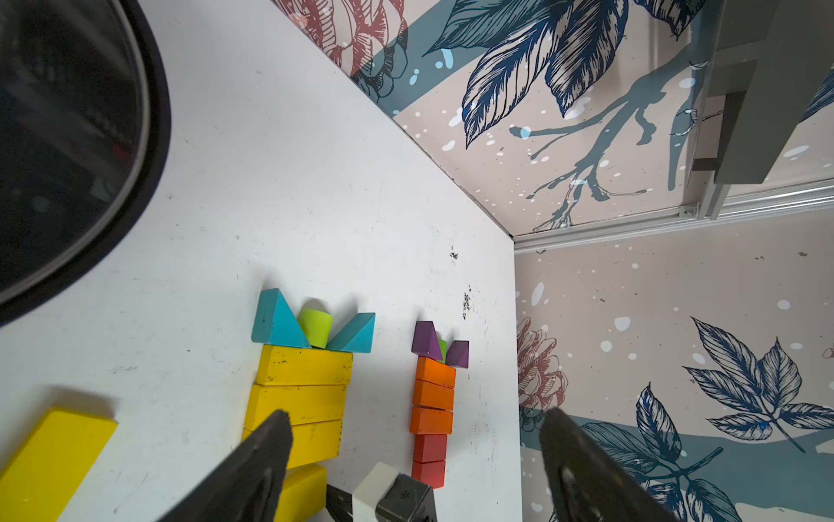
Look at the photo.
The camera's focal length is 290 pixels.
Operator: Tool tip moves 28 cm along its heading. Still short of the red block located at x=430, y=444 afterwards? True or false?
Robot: False
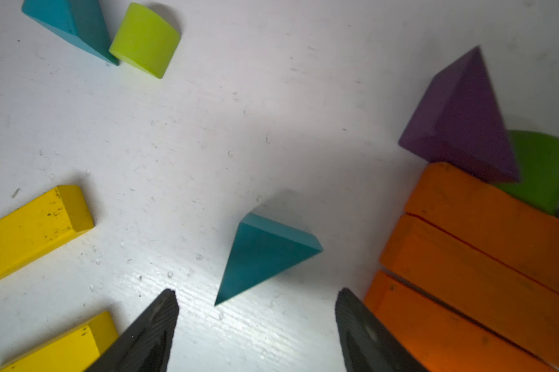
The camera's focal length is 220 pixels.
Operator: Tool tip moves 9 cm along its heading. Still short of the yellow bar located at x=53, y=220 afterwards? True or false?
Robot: False
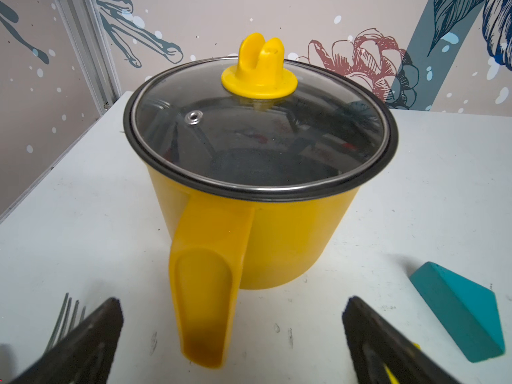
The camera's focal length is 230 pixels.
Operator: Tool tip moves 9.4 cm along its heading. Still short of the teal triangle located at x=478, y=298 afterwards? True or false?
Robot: False
